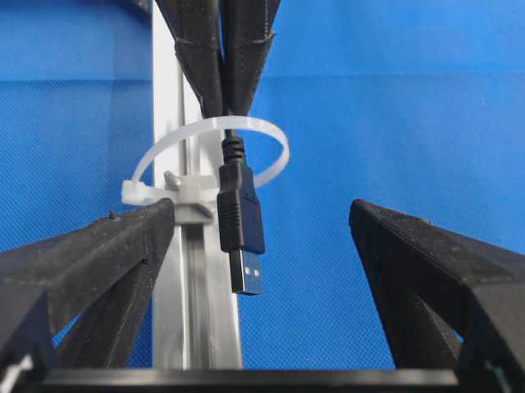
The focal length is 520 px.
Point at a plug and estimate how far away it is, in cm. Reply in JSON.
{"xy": [241, 233], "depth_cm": 14.6}
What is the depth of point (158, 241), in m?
0.15
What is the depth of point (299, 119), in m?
0.26
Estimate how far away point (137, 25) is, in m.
0.28
